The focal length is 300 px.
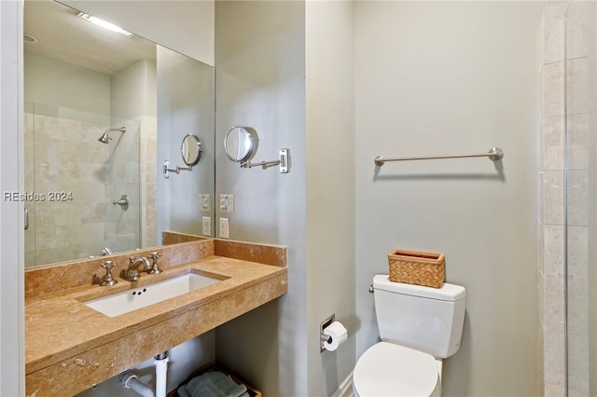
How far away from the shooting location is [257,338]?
62.3 inches

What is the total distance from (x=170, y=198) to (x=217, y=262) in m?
0.44

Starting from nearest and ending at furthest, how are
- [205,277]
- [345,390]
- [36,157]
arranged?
[36,157] < [205,277] < [345,390]

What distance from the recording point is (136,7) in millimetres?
1416

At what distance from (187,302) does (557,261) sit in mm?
1494

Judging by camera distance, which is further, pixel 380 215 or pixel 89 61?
pixel 380 215

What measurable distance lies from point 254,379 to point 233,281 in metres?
0.72

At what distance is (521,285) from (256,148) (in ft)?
4.87

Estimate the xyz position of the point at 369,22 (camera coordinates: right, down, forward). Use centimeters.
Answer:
(44, -108, 181)

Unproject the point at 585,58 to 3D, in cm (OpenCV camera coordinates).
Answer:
(112, -55, 115)

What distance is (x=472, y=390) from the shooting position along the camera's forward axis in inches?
61.2

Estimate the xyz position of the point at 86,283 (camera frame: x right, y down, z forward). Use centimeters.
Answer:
(-88, 35, 122)

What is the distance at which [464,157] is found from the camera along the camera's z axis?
1513 mm

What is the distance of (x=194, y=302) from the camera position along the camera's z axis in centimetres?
103

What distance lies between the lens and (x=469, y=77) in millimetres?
1535

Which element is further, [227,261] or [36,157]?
[227,261]

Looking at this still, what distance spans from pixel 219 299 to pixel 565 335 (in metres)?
1.43

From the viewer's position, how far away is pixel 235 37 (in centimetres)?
168

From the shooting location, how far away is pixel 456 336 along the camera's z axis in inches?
57.4

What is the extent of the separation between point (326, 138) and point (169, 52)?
0.95 m

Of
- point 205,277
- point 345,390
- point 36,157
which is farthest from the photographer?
point 345,390

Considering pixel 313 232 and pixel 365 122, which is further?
pixel 365 122

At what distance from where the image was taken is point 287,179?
56.7 inches
